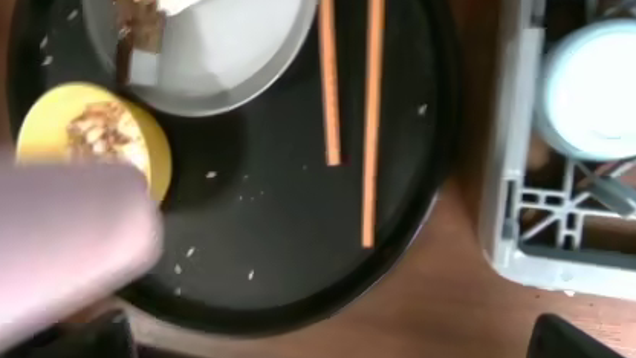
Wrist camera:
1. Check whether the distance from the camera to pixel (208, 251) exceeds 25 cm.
yes
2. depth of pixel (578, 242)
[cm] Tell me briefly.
The distance from the camera to pixel (578, 242) is 30.1 cm.
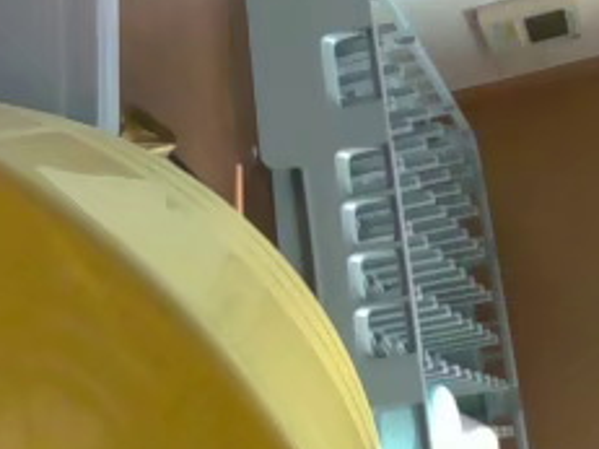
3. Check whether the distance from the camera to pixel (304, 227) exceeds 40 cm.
yes
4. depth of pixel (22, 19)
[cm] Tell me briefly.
The distance from the camera to pixel (22, 19) is 27.0 cm.
